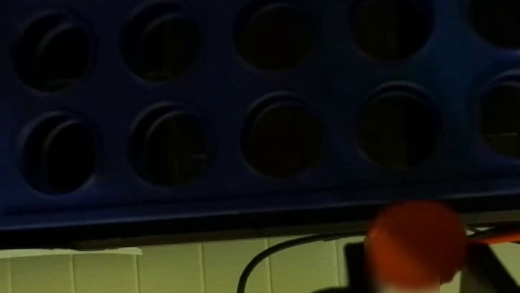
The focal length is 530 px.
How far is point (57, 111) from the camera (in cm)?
16.1
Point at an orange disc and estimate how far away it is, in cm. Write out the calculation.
Position in the image: (416, 236)
Endpoints: (365, 246), (465, 246)
Size in pixels = 465 - 365 = 100 px
Actual size ≈ 2.9 cm
Depth = focal length · actual size / size in pixels = 530 · 2.9 / 100 = 15.4 cm
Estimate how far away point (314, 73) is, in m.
0.154
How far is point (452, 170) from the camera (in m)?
0.150
